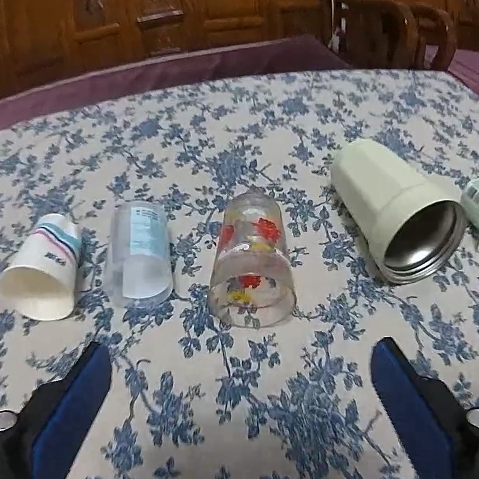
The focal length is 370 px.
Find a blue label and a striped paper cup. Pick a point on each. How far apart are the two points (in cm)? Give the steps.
Blue label: pixel (140, 251), depth ≈ 28.0 cm
Striped paper cup: pixel (45, 267), depth ≈ 27.0 cm
Gap in the image plane ≈ 8.3 cm
Depth gap = 28.0 − 27.0 = 1.0 cm
Distance = √(gap in the image plane² + depth gap²) = √(8.3² + 1.0²) = 8.4 cm
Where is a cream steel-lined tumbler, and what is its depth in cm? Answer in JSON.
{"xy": [396, 211], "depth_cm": 26.6}
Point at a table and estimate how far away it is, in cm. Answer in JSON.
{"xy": [243, 466], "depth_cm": 21.5}
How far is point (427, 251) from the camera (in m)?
0.32
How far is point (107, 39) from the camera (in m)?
1.06
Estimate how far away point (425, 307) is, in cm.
29.1
